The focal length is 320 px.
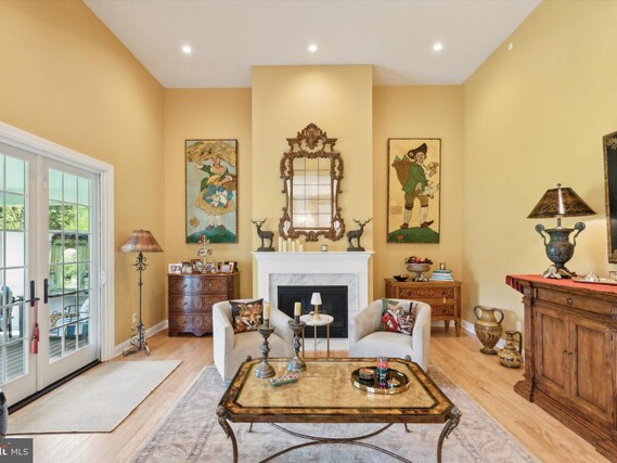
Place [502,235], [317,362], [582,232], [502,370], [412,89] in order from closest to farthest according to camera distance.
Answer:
[317,362]
[582,232]
[502,370]
[502,235]
[412,89]

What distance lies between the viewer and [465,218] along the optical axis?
5491 mm

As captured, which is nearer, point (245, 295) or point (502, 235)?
point (502, 235)

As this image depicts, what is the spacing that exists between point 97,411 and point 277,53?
479 centimetres

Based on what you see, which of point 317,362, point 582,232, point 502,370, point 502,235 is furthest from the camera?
point 502,235

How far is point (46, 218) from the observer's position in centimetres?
318

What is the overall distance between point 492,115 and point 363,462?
4681mm

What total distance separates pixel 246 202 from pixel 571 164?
4.44 m

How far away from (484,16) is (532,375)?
13.4 ft

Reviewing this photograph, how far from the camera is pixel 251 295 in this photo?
5655 millimetres

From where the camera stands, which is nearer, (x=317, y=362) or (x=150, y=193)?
(x=317, y=362)

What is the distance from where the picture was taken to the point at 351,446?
233cm

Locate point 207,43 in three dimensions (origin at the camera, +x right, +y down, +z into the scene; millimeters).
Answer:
(-1397, -2591, 4424)

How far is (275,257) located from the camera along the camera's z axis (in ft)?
15.8

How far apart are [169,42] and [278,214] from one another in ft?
9.17

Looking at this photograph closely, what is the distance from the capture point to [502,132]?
175 inches

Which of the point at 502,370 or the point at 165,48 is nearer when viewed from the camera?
the point at 502,370

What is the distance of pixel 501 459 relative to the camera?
221 centimetres

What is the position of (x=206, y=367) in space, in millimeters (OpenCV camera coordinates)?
(-1214, 1609, 3803)

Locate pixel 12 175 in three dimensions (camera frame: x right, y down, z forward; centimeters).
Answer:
(-266, -51, 285)

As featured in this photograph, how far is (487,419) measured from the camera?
2.68 metres

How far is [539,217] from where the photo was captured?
10.1 feet

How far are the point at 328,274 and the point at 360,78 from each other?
10.1 ft
